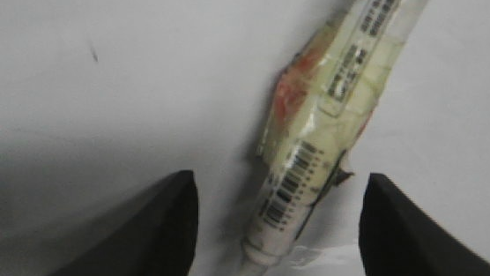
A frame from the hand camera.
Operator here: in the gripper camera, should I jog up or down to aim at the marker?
Up
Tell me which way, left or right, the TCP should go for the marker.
Right
